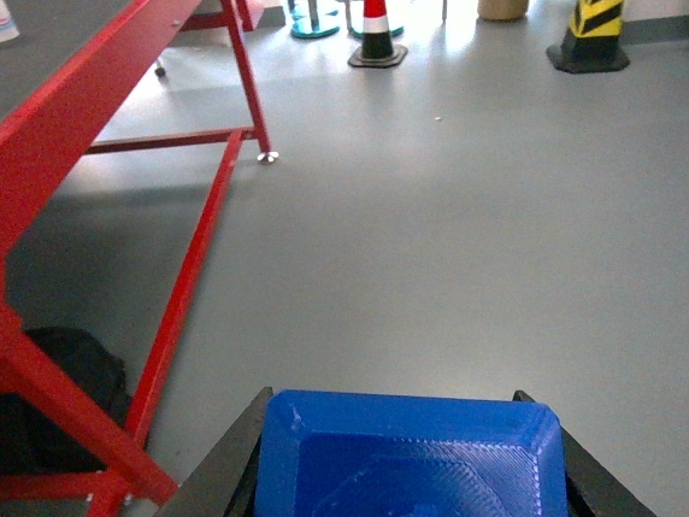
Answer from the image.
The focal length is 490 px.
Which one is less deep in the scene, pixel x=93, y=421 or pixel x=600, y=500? Pixel x=600, y=500.
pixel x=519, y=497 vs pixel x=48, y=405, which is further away Pixel x=48, y=405.
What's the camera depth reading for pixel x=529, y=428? 6.8 cm.
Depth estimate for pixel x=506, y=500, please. 6.2 cm.
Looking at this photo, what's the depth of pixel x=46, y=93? 71.7 cm.
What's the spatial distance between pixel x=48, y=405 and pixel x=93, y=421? 9.0 cm.
